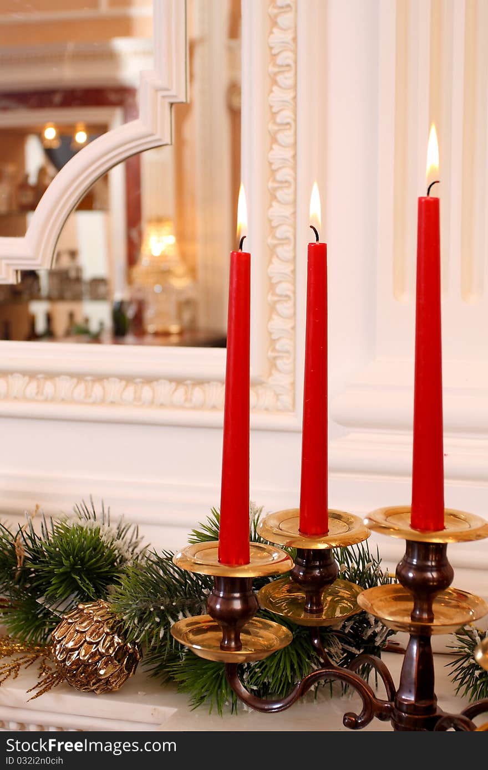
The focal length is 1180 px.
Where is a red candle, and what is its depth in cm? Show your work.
Pixel: (428, 365)
Edges: (426, 528), (432, 128)
Apparent size = sqrt((432 - 426)^2 + (528 - 128)^2) = 400 px
Physical size: about 26.4 cm
Distance from the camera = focal length * physical size / apparent size = 1180 * 26.4 / 400 = 77.9 cm
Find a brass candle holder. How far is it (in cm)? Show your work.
Pixel: (231, 606)
Edges: (217, 543), (231, 661)
Apparent size = sqrt((231 - 217)^2 + (661 - 543)^2) = 119 px
Physical size: about 8.2 cm
Distance from the camera = focal length * physical size / apparent size = 1180 * 8.2 / 119 = 81.3 cm
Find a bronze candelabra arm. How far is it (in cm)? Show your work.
Pixel: (306, 684)
Edges: (229, 684), (391, 704)
Apparent size = sqrt((391 - 229)^2 + (704 - 684)^2) = 163 px
Physical size: about 11.7 cm
Distance from the camera = focal length * physical size / apparent size = 1180 * 11.7 / 163 = 84.7 cm
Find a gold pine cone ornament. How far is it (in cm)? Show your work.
Pixel: (93, 649)
Edges: (74, 610), (113, 690)
Apparent size = sqrt((113 - 74)^2 + (690 - 610)^2) = 89 px
Physical size: about 7.8 cm
Distance from the camera = focal length * physical size / apparent size = 1180 * 7.8 / 89 = 103.4 cm
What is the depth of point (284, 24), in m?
1.20
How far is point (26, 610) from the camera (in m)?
1.13
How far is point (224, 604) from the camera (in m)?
0.80
